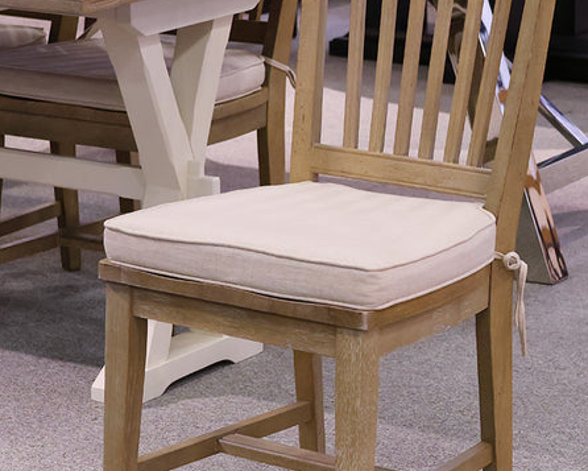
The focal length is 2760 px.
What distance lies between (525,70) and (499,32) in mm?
98

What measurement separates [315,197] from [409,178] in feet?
0.45

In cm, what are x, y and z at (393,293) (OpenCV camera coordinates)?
(12, 7, 322)

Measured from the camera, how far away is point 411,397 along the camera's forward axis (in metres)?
4.72

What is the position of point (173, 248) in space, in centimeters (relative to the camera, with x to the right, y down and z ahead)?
(-15, 2, 337)

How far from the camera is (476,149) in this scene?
3.67 meters

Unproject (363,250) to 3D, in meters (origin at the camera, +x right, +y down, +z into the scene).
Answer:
(0.08, 0.02, 3.26)

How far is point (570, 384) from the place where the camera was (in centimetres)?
482

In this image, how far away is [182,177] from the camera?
15.0ft

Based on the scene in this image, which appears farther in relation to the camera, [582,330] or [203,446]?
[582,330]

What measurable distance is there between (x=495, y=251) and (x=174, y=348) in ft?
4.38

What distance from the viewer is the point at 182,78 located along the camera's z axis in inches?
181

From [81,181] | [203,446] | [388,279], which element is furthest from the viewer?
[81,181]

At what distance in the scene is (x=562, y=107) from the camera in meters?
8.49

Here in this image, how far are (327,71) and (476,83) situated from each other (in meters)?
3.34

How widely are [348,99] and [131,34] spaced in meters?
0.55

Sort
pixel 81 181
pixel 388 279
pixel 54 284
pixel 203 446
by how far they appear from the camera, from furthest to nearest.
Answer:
pixel 54 284
pixel 81 181
pixel 203 446
pixel 388 279

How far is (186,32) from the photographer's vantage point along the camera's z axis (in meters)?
4.58

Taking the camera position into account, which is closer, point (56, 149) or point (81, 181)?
point (81, 181)

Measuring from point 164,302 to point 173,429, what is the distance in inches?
41.6

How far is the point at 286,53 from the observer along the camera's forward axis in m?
5.31

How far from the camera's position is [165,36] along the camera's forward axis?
236 inches

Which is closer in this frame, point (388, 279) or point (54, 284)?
point (388, 279)
